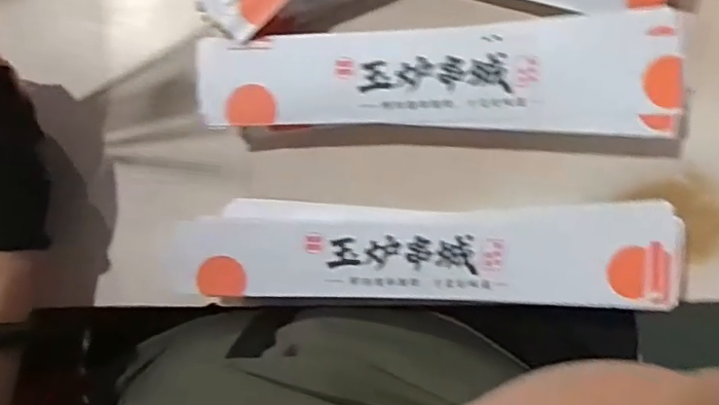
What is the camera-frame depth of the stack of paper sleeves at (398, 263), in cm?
38.0
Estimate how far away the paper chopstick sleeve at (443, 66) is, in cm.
36.1
